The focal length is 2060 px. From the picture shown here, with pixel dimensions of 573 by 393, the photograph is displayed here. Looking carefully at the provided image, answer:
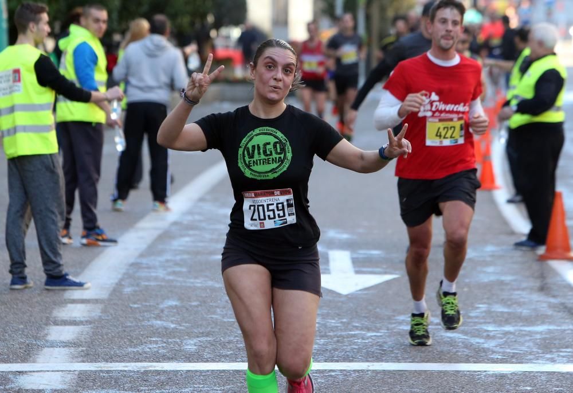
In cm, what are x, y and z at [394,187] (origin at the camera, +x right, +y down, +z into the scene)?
(133, -11, 2547)

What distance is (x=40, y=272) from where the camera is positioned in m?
15.5

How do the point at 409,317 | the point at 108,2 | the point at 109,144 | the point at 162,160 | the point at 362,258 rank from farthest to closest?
1. the point at 108,2
2. the point at 109,144
3. the point at 162,160
4. the point at 362,258
5. the point at 409,317

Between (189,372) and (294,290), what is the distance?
1.82m

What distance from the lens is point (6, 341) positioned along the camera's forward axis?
1168cm

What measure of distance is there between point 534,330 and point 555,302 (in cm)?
153

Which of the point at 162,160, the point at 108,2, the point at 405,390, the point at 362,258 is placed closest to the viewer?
the point at 405,390

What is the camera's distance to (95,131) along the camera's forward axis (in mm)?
17604

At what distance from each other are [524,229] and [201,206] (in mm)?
3877

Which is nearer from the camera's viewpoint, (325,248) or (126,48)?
(325,248)

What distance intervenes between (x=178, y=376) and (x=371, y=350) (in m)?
1.50

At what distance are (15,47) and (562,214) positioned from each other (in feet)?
17.6

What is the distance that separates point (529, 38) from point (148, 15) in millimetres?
35551

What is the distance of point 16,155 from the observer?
552 inches

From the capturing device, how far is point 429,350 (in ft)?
37.9

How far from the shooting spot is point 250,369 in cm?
861

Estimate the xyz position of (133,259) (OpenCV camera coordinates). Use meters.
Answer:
(-1.21, 0.50, 16.39)

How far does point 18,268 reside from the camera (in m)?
14.3

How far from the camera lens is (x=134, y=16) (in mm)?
49016

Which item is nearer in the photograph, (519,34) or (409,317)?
(409,317)

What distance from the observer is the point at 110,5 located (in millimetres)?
43493

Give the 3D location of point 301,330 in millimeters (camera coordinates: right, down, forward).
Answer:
(61, 558, 8622)

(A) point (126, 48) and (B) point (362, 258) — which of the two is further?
(A) point (126, 48)
